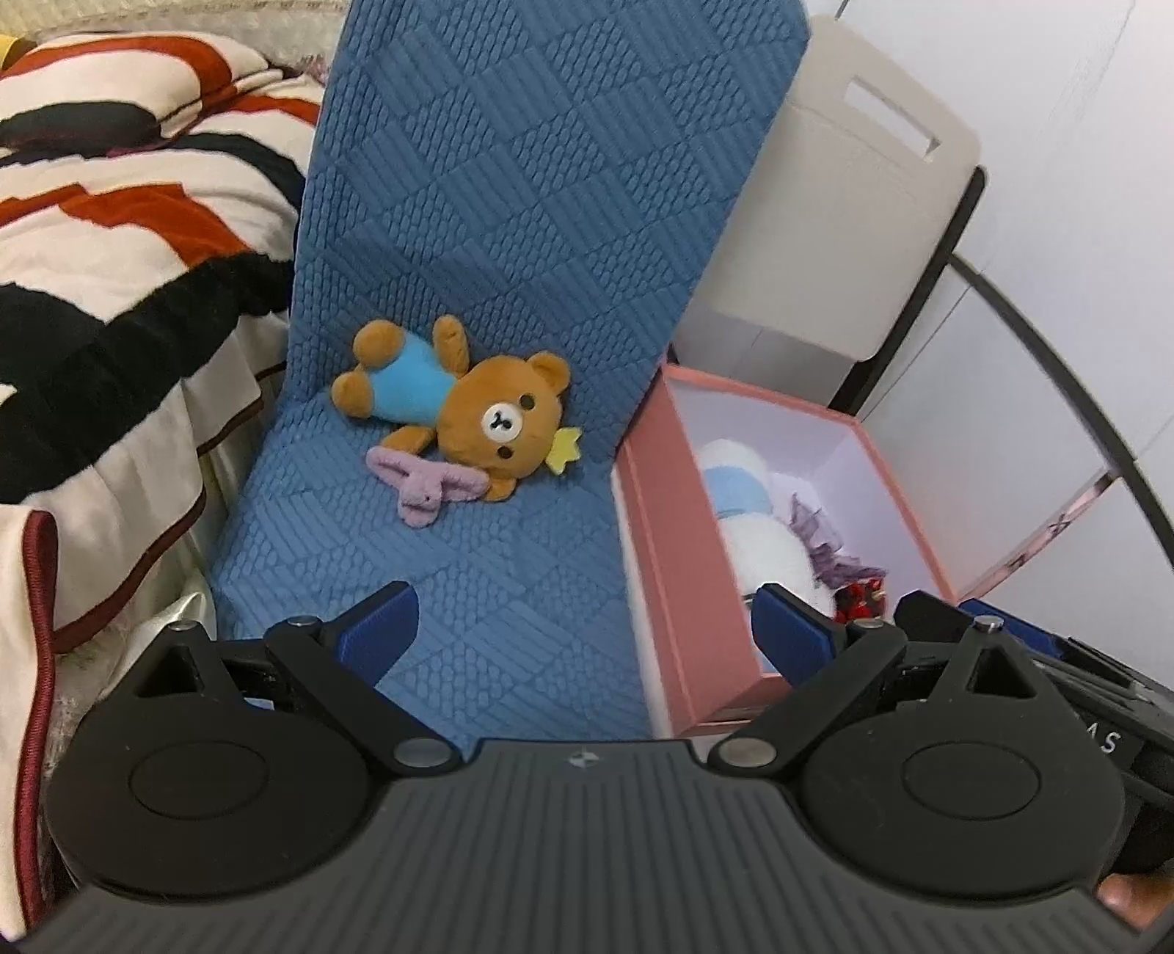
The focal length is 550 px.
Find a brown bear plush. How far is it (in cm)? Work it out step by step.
Position in the image: (491, 415)
Opposite edges: (354, 348), (577, 454)
Span in the image = sqrt((577 - 354)^2 + (454 - 348)^2) = 247 px
Physical span ≈ 23.3 cm
Distance = focal length * physical span / span in the image = 550 * 23.3 / 247 = 51.9 cm
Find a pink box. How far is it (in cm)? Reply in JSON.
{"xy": [821, 455], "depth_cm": 69.1}
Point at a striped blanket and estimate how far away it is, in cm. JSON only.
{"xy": [205, 177], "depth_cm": 38.9}
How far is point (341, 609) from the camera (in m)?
0.389
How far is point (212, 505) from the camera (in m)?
0.399
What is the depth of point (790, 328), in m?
0.589
